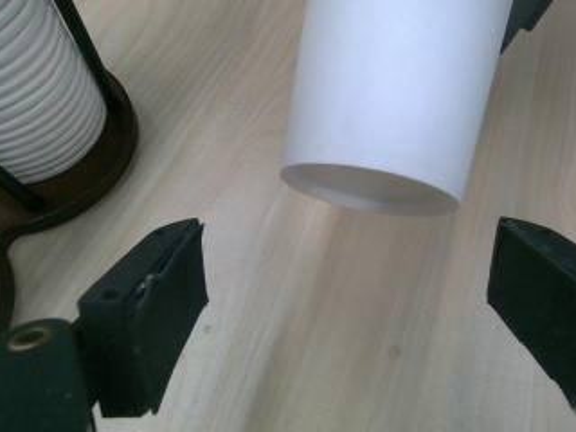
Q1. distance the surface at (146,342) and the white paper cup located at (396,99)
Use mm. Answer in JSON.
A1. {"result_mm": 76}

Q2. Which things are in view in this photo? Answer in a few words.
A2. White paper cup, stack of white cups in a dark holder, wood-grain surface, black gripper jaws

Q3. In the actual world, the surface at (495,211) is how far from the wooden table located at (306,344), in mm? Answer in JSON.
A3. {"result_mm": 126}

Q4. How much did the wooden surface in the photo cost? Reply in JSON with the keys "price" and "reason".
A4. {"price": null, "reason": "The photo can't show what the surface cost."}

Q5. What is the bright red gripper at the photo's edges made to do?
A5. The gripper is black, not red; it's for grasping.

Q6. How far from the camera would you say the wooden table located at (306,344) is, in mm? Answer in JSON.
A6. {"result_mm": 175}

